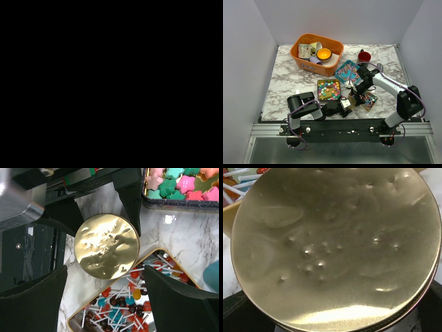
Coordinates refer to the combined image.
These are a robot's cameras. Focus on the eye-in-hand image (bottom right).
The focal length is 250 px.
Query: What's the distance to the gold disc at column 337, row 232 from the camera position?
Options: 20.7 cm | 14.1 cm | 9.5 cm | 6.5 cm
Result: 9.5 cm
Query: Please report the left/right offset of the gold disc at column 337, row 232 from the gripper. Use centimetres.
Result: left 0.3 cm
